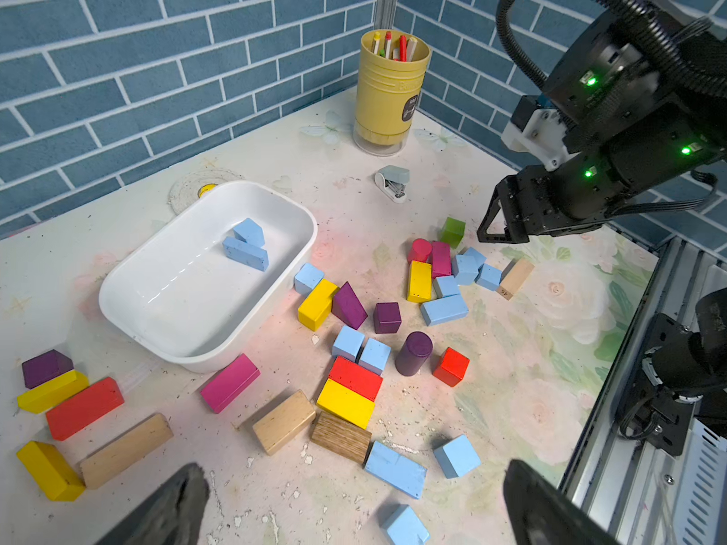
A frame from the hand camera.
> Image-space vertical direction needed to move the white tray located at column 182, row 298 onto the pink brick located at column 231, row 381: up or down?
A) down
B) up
A) down
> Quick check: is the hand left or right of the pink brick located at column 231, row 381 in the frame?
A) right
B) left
A) right
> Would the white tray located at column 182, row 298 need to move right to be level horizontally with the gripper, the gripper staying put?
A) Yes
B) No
A) Yes
